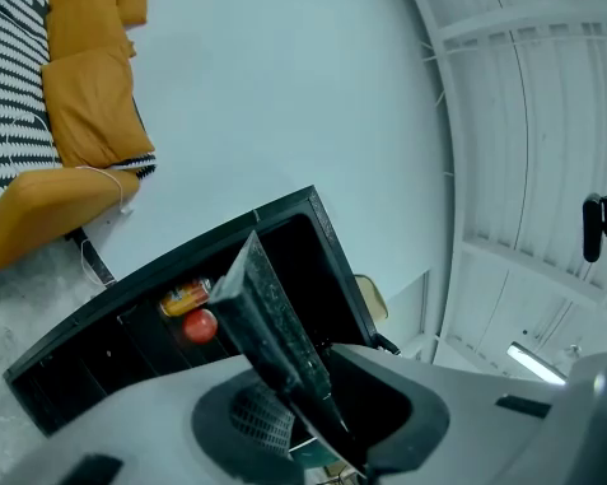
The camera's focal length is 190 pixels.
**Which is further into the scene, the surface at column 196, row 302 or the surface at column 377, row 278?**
The surface at column 377, row 278

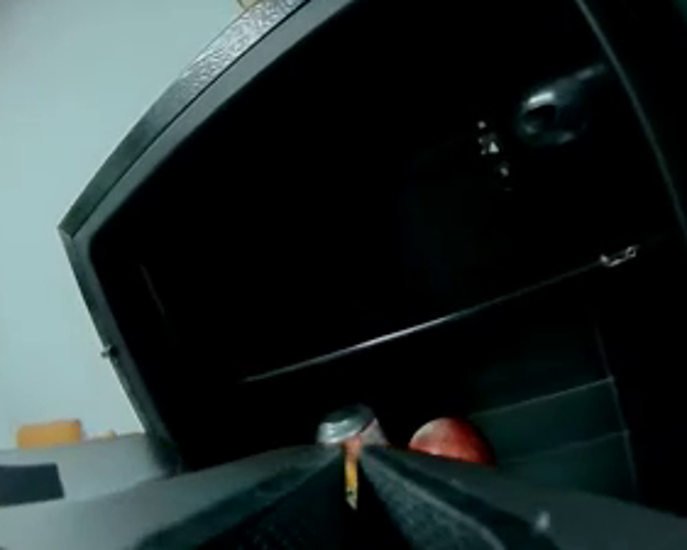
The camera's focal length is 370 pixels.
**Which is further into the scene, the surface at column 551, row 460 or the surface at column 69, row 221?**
The surface at column 551, row 460

